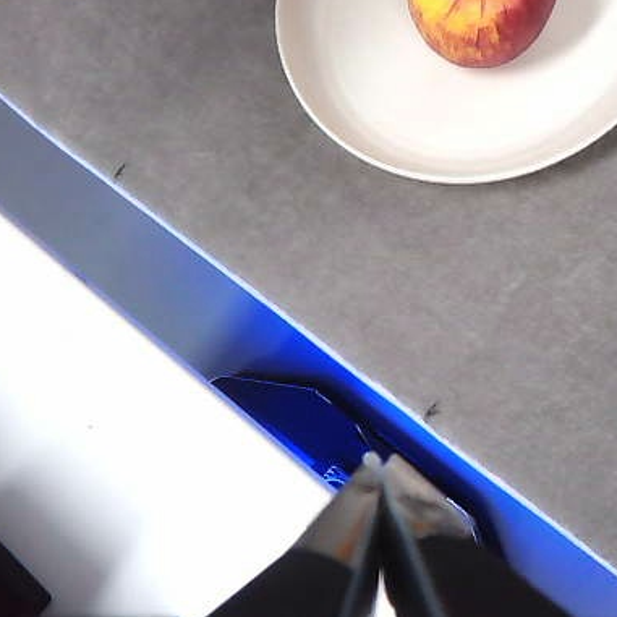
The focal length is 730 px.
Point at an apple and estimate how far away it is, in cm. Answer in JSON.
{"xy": [480, 5], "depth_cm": 31.7}
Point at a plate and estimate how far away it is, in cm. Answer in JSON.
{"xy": [426, 119], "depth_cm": 37.3}
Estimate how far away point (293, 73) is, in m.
0.374
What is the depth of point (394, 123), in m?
0.375
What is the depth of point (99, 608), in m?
0.354
